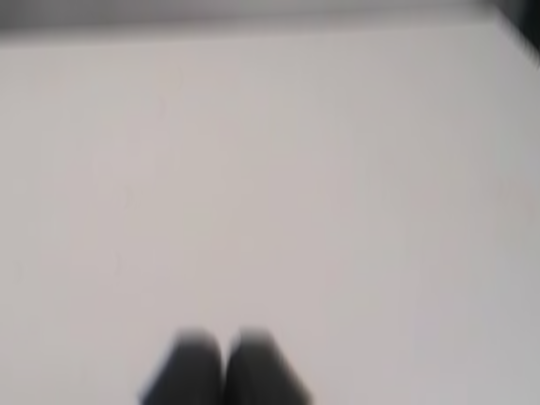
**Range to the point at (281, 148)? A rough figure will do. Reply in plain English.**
From the viewpoint of this photo, the point at (281, 148) is 54 centimetres away.

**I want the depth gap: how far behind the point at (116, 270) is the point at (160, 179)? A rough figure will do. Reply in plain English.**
In this image, the point at (160, 179) is behind the point at (116, 270) by roughly 7 centimetres.

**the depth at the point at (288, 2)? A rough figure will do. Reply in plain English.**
Relative to the camera, the point at (288, 2) sits at a depth of 74 centimetres.

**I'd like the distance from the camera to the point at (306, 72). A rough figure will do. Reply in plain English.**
In this image, the depth of the point at (306, 72) is roughly 63 centimetres.

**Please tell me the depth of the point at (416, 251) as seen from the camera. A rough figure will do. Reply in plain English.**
From where the picture was taken, the point at (416, 251) is about 45 centimetres away.

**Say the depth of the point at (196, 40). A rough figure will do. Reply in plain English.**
The point at (196, 40) lies at roughly 67 centimetres from the camera.

